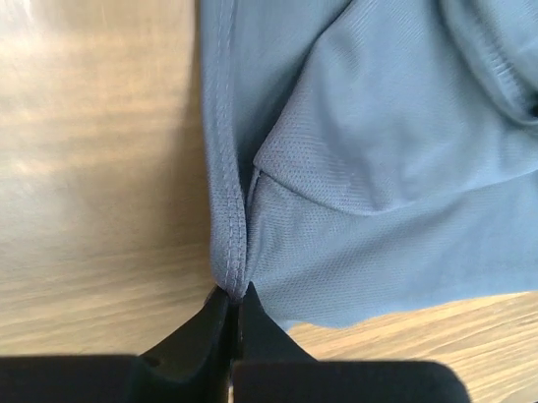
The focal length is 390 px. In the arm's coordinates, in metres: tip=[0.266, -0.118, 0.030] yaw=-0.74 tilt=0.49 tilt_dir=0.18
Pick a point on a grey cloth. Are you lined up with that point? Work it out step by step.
Grey cloth: at (384, 135)
Where the gripper would land: (223, 264)
Offset right in the image ~ 0.067 m
Offset up in the image ~ 0.051 m
Image right, in the arm's axes = (cos(yaw), sin(yaw)) = (cos(-0.74), sin(-0.74)) = (0.738, -0.674)
Image up, in the arm's axes = (-sin(yaw), cos(yaw)) = (0.674, 0.738)
Move = offset right * image right + offset up * image up = 0.067 * (0.738, -0.674) + 0.051 * (0.674, 0.738) = (0.084, -0.008) m
New position = tip + move = (0.266, -0.118) + (0.084, -0.008) = (0.350, -0.126) m
Length of the move = sqrt(0.084**2 + (-0.008)**2) = 0.084 m
Lined up (within 0.02 m)? 0.084 >= 0.02, so no
